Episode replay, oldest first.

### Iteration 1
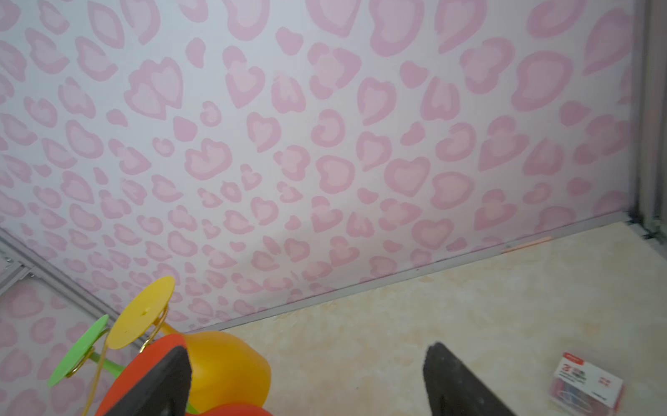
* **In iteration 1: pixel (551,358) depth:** 15 inches
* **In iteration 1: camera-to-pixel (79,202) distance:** 22 inches

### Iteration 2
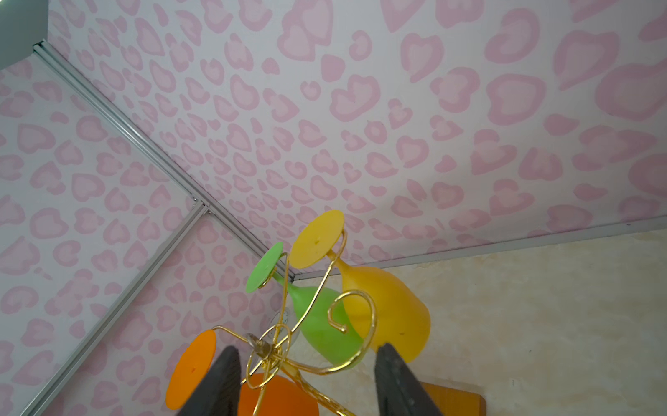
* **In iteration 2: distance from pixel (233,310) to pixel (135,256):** 13 inches

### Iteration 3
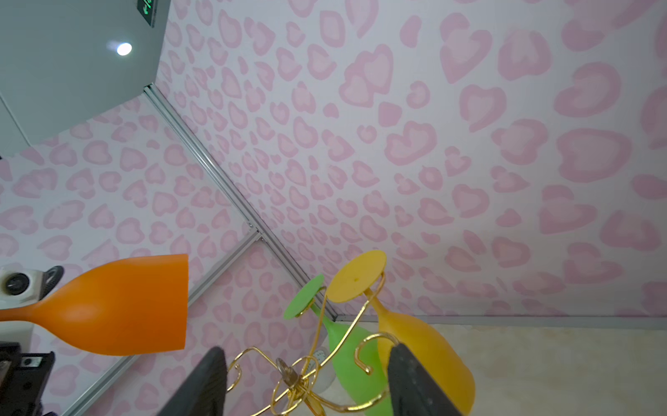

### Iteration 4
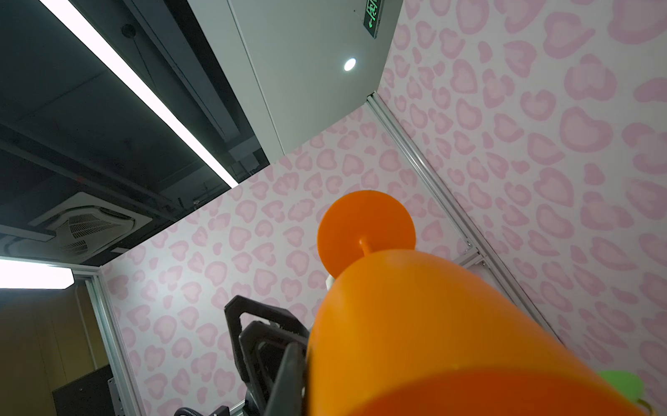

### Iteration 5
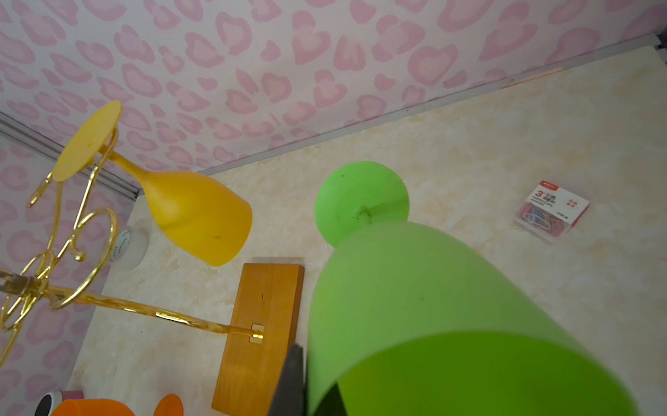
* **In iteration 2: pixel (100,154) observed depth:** 28 inches
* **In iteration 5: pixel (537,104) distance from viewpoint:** 17 inches
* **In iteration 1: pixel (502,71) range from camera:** 15 inches
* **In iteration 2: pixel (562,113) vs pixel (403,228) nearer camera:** pixel (562,113)
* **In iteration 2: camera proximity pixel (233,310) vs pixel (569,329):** pixel (569,329)
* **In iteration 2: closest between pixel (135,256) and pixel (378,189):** pixel (378,189)
